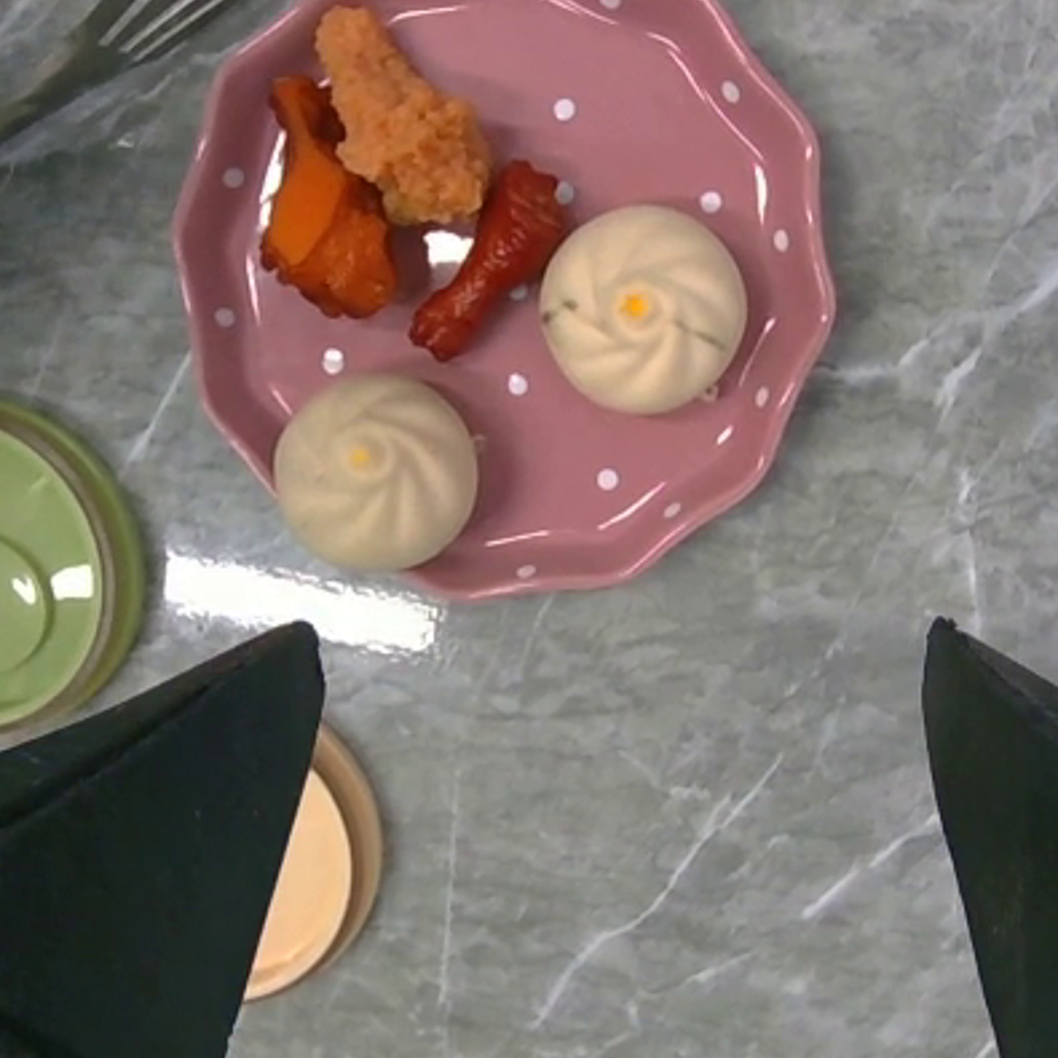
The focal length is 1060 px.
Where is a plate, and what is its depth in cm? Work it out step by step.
Pixel: (660, 121)
Edges: (183, 291), (820, 225)
Apparent size = √((820 − 183)² + (291 − 225)²) = 640 px
Actual size ≈ 19.1 cm
Distance = focal length × actual size ÷ apparent size = 1060 × 19.1 ÷ 640 = 31.6 cm
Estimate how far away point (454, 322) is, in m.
0.309
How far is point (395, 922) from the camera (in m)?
0.367
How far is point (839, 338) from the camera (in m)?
0.329
